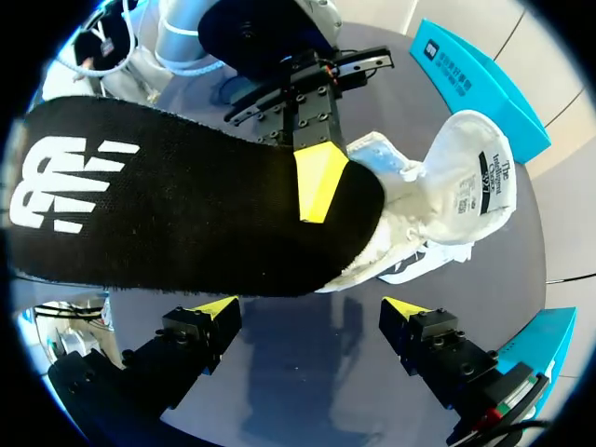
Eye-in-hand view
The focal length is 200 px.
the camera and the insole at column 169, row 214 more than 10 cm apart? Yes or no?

no

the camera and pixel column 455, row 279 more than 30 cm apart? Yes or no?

no

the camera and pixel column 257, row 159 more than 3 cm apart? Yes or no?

yes

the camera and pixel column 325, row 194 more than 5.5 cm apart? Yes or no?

yes

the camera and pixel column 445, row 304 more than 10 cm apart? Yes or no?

yes

